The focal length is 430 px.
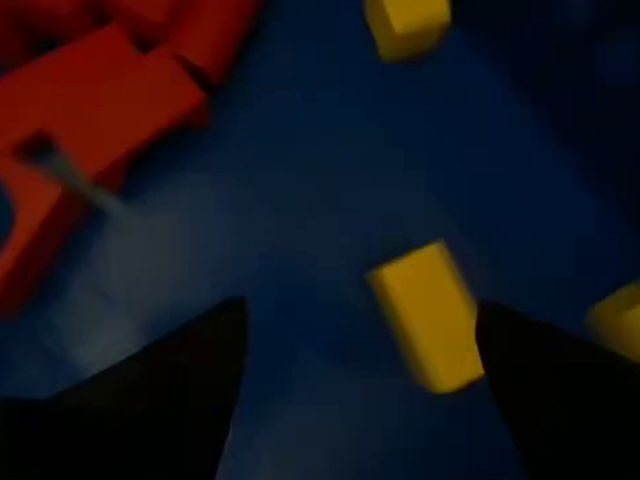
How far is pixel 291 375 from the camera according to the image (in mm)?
200

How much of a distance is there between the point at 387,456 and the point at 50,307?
0.168 m

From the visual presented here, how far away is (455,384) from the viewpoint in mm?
179

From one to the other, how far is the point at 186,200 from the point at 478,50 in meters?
0.165

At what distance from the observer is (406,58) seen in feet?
0.727

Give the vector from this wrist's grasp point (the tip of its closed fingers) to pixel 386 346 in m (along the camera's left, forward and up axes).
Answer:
(-0.021, 0.097, -0.032)

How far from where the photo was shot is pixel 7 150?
0.577 ft

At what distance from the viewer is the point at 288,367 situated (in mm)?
200

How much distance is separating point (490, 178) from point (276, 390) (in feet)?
0.485

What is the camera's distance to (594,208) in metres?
0.221

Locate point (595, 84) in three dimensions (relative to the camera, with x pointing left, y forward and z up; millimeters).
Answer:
(-118, 184, 67)

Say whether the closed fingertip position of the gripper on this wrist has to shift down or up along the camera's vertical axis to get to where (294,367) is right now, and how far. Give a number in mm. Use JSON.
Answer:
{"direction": "down", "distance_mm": 40}

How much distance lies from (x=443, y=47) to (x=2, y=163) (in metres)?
0.211

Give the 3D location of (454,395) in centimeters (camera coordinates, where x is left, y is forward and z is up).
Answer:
(-6.4, 20.6, -7.4)

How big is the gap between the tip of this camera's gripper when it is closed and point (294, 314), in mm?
99

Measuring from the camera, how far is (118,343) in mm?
194

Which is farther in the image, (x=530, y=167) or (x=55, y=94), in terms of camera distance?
(x=530, y=167)

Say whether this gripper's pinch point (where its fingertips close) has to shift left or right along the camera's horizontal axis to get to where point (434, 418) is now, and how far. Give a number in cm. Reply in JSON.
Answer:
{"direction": "right", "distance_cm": 4.3}

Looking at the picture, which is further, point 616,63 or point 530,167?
point 530,167

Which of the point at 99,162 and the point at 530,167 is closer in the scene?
the point at 99,162

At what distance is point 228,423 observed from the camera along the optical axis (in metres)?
0.093

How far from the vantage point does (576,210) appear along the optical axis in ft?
0.724

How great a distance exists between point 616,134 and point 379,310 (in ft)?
0.436

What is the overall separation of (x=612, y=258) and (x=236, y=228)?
0.627 ft

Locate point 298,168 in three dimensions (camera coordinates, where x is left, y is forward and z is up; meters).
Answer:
(0.011, 0.211, 0.035)
